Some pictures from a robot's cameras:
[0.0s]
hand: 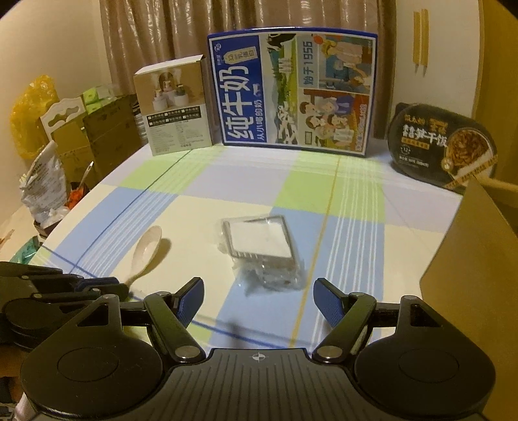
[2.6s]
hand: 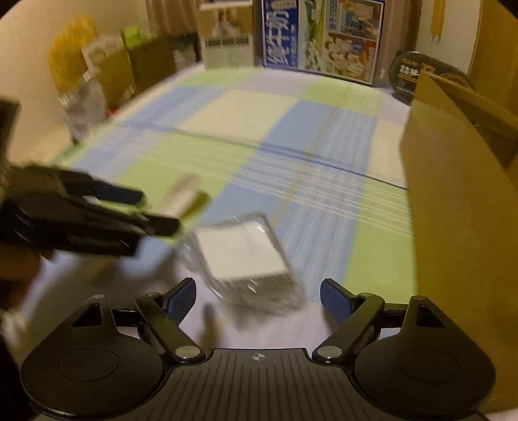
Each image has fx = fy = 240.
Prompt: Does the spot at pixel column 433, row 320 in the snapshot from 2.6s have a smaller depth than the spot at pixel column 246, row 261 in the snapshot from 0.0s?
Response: Yep.

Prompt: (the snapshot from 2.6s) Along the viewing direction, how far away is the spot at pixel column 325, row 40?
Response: 41.0 centimetres.

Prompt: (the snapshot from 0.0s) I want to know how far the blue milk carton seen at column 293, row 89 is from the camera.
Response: 35.0 centimetres.

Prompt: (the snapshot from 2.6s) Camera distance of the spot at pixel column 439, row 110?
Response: 15.5 centimetres.

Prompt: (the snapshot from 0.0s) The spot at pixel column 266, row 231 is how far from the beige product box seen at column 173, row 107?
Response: 32.8 centimetres.

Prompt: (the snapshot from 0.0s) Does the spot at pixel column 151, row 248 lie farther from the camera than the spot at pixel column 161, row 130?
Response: Nope.

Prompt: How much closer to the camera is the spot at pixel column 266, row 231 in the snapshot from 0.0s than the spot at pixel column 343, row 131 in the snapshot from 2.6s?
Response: 9.0 centimetres.

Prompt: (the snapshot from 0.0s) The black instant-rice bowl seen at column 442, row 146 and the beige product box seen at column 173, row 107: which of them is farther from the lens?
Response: The beige product box.

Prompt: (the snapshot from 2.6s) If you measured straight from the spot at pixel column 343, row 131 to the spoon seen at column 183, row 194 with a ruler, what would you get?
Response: 24.3 centimetres.

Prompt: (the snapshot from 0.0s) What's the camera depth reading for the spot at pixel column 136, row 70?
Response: 127.6 centimetres.

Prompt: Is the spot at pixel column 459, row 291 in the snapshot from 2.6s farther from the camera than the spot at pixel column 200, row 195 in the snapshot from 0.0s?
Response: Nope.

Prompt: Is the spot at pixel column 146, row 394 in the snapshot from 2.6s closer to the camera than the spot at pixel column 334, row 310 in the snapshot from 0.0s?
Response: Yep.

